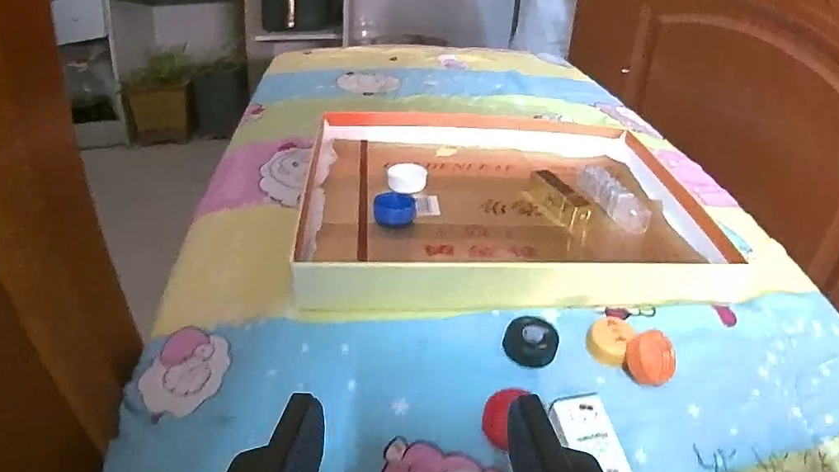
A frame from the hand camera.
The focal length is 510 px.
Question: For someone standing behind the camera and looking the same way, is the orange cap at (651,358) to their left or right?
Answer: right

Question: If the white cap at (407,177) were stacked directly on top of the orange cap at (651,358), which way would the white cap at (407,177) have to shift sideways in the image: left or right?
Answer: right

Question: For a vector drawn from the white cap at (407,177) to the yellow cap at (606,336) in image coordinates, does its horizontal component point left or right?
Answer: right

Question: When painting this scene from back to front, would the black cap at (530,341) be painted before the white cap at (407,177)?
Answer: no

